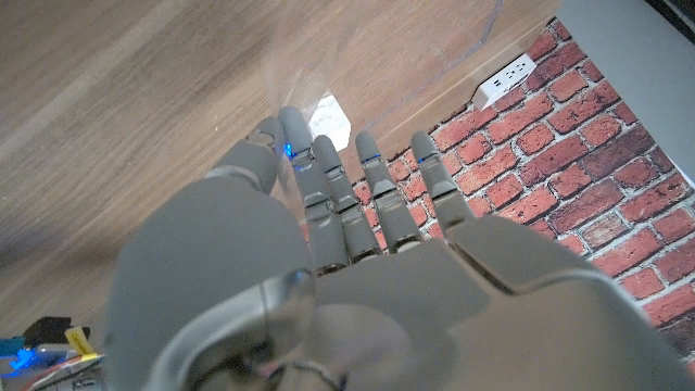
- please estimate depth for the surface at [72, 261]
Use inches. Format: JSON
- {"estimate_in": 13.2}
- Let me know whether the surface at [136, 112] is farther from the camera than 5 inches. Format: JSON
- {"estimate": true}
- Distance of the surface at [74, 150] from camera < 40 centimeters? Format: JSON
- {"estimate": true}
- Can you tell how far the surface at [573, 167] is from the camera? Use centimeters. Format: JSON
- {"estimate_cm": 65.6}
